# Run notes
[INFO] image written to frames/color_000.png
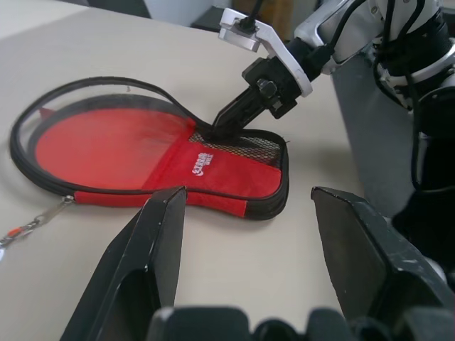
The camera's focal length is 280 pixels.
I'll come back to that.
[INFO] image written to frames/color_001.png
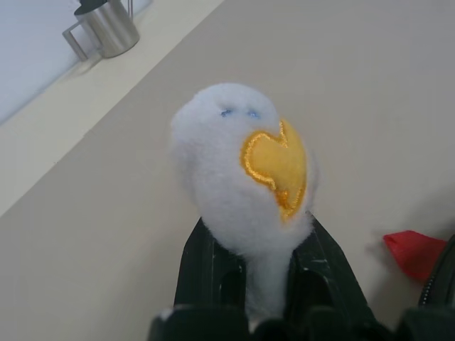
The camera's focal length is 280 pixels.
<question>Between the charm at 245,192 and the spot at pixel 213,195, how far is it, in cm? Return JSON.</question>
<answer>{"estimate_cm": 0.7}</answer>
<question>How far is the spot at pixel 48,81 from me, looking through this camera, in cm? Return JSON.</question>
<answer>{"estimate_cm": 49.4}</answer>
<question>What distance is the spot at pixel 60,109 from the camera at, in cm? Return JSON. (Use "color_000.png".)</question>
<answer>{"estimate_cm": 31.8}</answer>
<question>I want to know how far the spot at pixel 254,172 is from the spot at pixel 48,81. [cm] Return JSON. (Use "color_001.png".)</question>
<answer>{"estimate_cm": 56.3}</answer>
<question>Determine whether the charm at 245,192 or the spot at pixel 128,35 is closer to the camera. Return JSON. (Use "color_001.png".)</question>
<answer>{"estimate": "charm at 245,192"}</answer>
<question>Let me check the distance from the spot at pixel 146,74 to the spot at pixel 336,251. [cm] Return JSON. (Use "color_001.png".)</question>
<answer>{"estimate_cm": 37.2}</answer>
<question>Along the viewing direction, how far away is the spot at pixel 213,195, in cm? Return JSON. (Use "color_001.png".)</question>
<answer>{"estimate_cm": 6.0}</answer>
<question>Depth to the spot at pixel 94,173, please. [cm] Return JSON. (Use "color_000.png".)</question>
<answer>{"estimate_cm": 25.2}</answer>
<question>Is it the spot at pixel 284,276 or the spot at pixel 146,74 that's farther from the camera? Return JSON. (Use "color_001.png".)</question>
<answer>{"estimate": "spot at pixel 146,74"}</answer>
